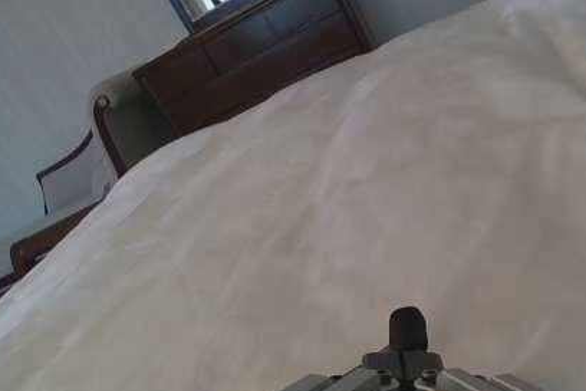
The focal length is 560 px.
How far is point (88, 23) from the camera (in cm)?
323.0
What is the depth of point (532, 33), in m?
0.70
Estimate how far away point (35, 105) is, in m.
3.45
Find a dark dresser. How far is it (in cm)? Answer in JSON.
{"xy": [302, 28], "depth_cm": 277.3}
